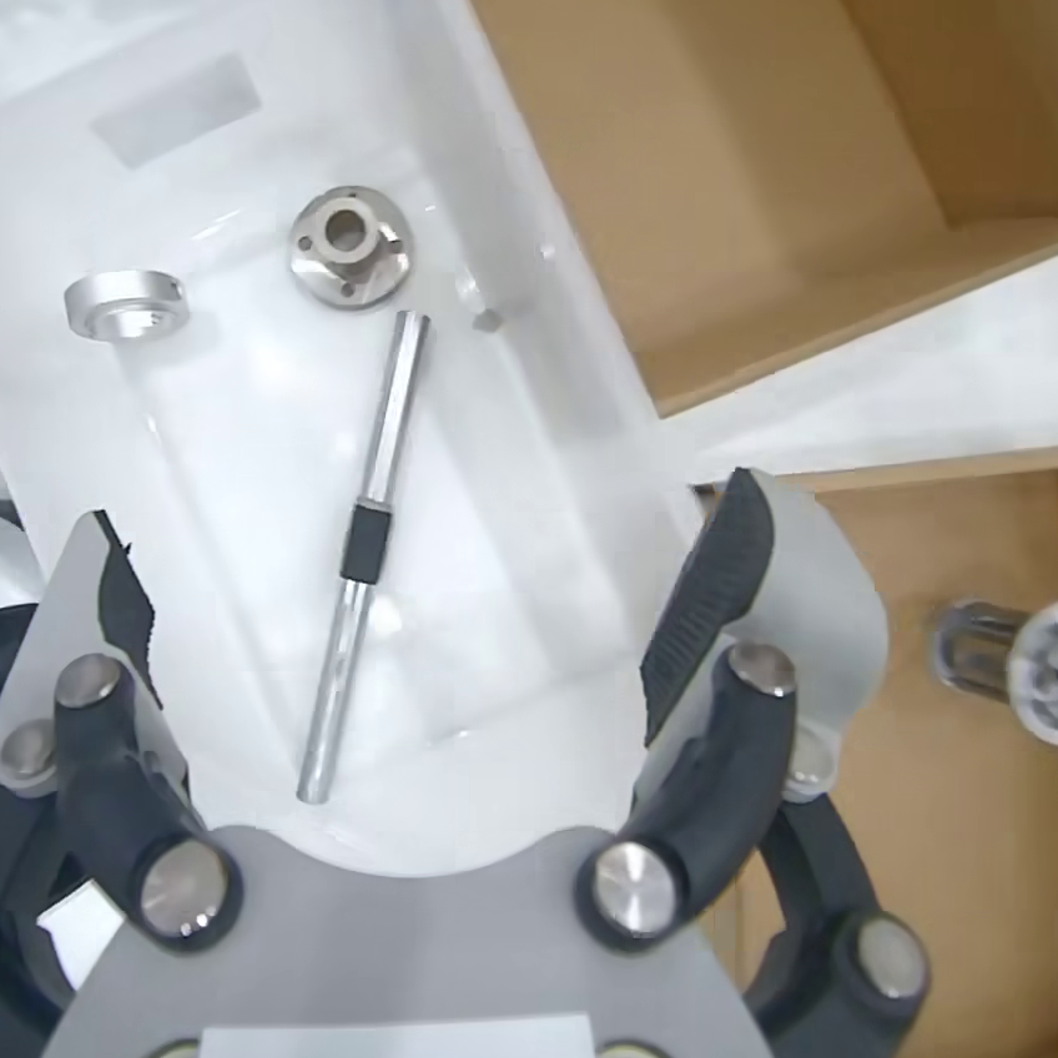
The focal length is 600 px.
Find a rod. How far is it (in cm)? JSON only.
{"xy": [367, 543], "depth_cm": 26.1}
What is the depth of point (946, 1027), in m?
0.263
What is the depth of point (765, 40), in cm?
27.4
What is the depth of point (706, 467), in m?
0.281
